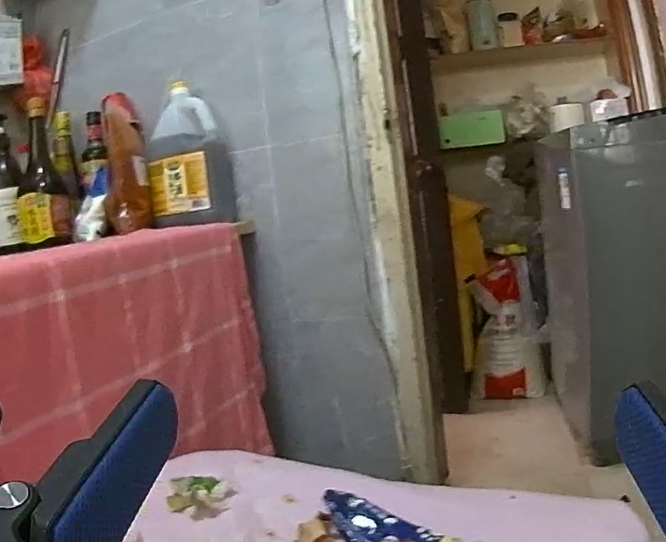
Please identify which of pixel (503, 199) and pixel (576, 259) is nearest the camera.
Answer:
Pixel (576, 259).
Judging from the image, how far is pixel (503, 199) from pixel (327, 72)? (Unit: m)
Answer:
1.071 m.
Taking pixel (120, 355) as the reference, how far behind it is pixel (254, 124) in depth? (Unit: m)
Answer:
0.314 m.
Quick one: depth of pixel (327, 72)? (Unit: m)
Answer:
0.797 m.
